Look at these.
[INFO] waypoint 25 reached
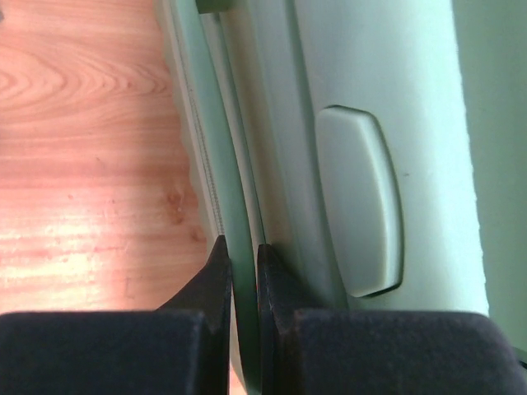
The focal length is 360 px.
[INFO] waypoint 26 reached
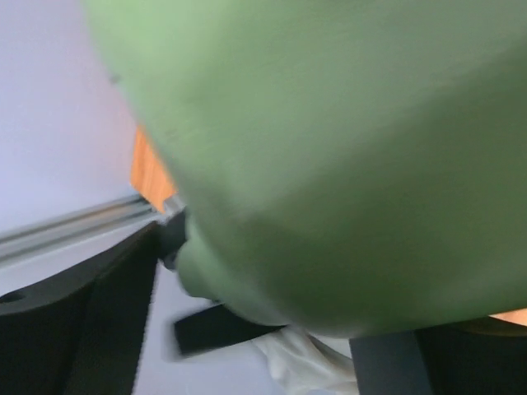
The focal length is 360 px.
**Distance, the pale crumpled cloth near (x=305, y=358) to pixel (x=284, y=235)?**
Approximately 26.5 cm.

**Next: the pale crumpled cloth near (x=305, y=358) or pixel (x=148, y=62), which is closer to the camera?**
Pixel (x=148, y=62).

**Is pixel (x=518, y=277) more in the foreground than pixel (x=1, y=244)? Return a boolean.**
True

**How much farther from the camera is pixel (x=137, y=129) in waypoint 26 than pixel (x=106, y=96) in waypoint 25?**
22.4 cm.

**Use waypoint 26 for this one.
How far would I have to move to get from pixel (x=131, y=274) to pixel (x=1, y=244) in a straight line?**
Approximately 41.3 cm.

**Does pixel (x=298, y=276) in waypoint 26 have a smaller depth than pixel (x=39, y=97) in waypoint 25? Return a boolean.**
True

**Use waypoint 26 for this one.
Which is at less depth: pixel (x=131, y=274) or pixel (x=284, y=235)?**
Pixel (x=284, y=235).

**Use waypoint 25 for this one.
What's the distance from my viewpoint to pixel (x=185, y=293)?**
Approximately 8.5 cm.

